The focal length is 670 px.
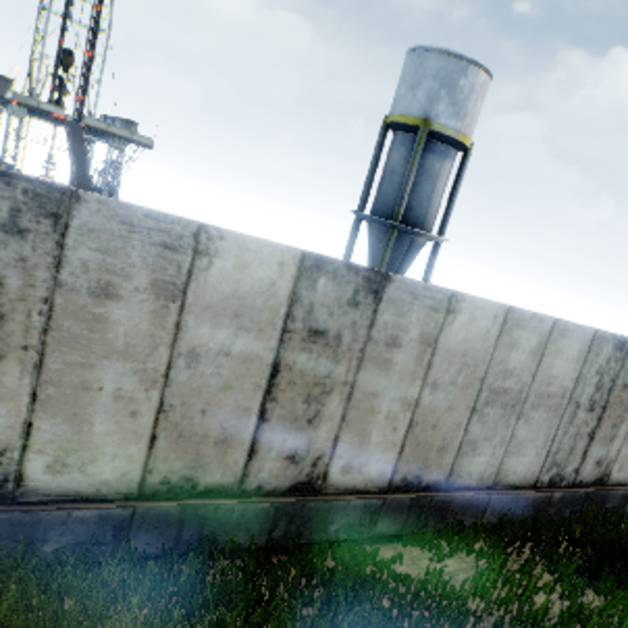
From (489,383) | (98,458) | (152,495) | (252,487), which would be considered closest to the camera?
(98,458)

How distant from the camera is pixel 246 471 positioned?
25.0ft

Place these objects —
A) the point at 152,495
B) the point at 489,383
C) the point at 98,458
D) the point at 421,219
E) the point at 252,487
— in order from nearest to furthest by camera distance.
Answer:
the point at 98,458 < the point at 152,495 < the point at 252,487 < the point at 489,383 < the point at 421,219

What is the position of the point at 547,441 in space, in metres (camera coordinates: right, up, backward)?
(4.03, -2.23, -11.12)

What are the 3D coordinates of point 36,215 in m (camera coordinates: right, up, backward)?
(-2.27, 0.77, -5.71)

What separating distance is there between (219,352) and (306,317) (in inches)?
43.6

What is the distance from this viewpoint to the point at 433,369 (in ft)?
29.4

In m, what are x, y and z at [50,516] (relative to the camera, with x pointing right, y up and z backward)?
(-2.57, -2.00, -6.38)

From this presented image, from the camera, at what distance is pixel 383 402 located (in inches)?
338

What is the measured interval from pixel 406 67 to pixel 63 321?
2912 cm

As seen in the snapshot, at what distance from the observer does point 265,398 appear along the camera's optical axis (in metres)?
7.50

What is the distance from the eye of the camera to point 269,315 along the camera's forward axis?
724cm

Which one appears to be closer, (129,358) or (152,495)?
(129,358)

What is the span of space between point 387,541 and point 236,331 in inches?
176

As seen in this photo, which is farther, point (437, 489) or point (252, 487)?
point (437, 489)

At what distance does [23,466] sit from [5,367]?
1003mm

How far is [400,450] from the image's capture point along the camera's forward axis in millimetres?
9041

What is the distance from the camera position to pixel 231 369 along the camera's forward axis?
7.16 m

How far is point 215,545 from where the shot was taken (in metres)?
7.61

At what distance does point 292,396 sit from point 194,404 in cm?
123

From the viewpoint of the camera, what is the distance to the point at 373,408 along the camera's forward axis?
852 cm

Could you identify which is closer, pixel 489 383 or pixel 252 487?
pixel 252 487

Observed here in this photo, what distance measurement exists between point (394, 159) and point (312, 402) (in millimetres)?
26134
